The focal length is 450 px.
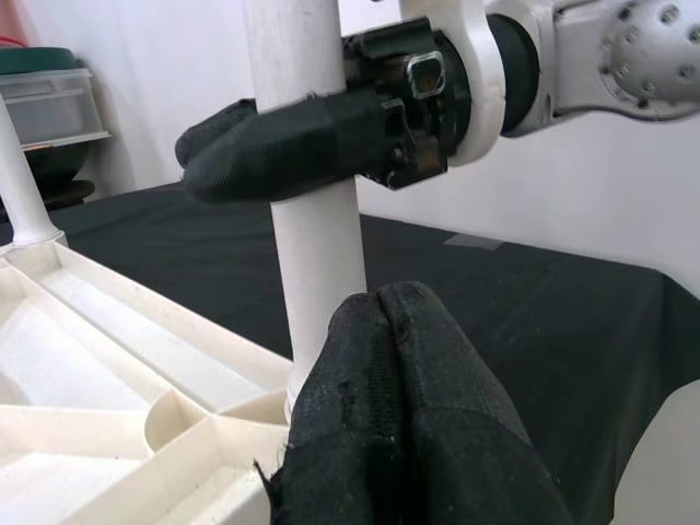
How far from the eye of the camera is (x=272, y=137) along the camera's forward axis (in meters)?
0.127

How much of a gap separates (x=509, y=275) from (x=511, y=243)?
0.078m

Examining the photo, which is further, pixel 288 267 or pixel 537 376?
pixel 537 376

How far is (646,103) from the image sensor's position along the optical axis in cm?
17.9

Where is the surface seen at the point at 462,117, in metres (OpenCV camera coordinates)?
(0.039, -0.057, 0.166)

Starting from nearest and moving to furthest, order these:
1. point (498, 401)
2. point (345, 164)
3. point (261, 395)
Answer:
1. point (498, 401)
2. point (345, 164)
3. point (261, 395)

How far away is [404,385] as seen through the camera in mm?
66

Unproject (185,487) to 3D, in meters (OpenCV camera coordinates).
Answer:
(-0.069, 0.086, 0.185)

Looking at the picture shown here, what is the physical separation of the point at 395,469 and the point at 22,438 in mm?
262

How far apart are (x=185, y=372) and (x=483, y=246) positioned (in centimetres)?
34.4

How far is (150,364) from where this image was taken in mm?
272

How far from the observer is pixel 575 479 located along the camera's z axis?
236 mm

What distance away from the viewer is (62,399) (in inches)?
10.36

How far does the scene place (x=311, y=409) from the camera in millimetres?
63

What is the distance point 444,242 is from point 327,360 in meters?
0.462

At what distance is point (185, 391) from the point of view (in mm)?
254

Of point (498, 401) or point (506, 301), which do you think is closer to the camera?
point (498, 401)

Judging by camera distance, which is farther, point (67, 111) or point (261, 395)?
point (67, 111)

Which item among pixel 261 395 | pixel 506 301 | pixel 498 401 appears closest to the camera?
pixel 498 401

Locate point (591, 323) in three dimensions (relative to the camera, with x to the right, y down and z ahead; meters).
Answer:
(0.183, 0.038, 0.355)

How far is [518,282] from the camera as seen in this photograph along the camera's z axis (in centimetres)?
42.0

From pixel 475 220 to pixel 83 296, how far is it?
424mm

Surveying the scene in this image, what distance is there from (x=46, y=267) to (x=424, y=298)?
0.506 m
